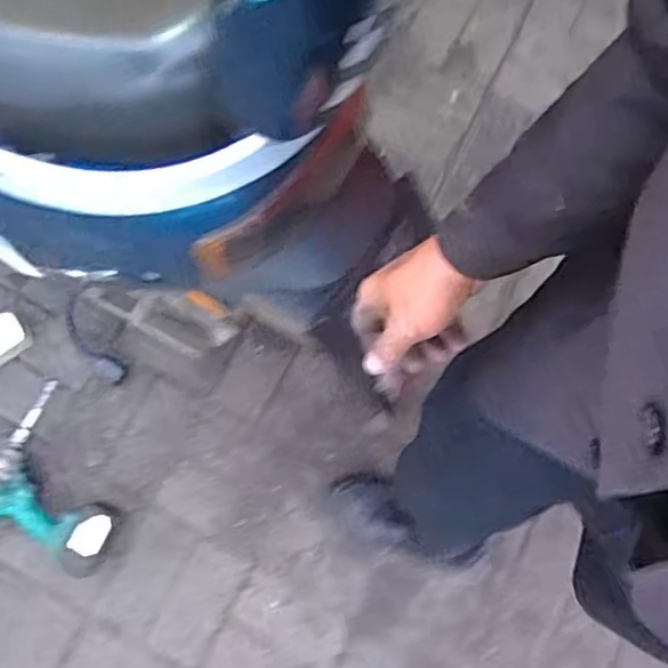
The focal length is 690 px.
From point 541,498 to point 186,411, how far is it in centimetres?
70.1

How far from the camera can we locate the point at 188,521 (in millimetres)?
1179

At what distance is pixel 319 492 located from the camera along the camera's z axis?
120.9cm

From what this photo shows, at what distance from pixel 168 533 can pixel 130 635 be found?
16.9 cm

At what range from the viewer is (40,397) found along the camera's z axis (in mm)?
1207

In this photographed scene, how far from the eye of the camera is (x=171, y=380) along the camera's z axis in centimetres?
124.7

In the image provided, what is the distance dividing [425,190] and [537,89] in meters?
0.331

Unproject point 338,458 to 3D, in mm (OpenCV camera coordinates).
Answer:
(7, 219, 1225)

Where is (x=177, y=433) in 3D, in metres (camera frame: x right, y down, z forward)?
(-0.278, 0.176, 1.221)

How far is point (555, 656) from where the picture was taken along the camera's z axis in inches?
46.60

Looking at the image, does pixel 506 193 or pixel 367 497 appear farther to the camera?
pixel 367 497

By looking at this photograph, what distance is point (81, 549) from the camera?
108.8 cm

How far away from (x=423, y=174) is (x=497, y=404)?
84.5 cm

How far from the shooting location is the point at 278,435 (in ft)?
4.047

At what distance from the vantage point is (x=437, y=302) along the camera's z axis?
1.629ft

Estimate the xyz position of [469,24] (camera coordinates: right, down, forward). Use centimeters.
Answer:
(28.0, -63.8, 141.8)

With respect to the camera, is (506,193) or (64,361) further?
(64,361)

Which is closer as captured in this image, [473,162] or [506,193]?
[506,193]

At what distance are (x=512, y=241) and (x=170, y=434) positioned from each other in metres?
0.893

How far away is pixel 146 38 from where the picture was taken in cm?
44.7

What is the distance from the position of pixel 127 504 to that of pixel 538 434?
0.851m

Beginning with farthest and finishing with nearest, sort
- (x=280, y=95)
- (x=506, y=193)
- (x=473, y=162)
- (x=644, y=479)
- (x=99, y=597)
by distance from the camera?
(x=473, y=162), (x=99, y=597), (x=506, y=193), (x=280, y=95), (x=644, y=479)

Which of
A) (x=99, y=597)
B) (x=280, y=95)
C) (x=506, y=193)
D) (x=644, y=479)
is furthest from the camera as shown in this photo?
(x=99, y=597)
